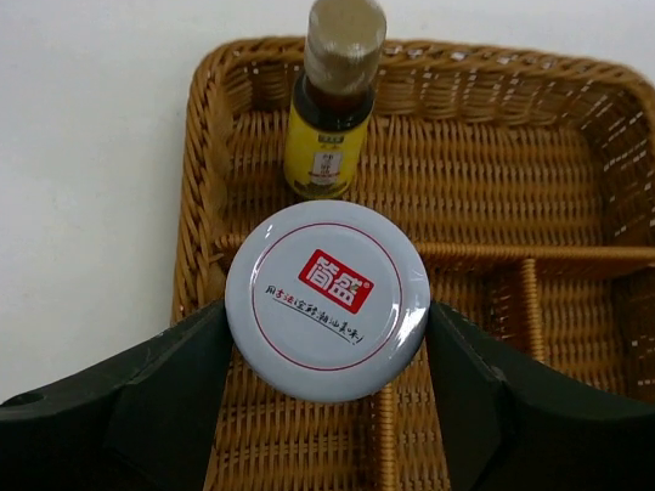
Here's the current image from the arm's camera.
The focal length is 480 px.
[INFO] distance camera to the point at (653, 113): 11.4 inches.
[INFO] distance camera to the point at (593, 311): 12.1 inches.
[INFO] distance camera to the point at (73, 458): 2.5 inches.
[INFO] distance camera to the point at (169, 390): 3.9 inches.
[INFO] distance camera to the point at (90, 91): 12.8 inches.
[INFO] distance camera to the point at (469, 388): 3.8 inches.
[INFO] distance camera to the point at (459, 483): 4.1 inches.
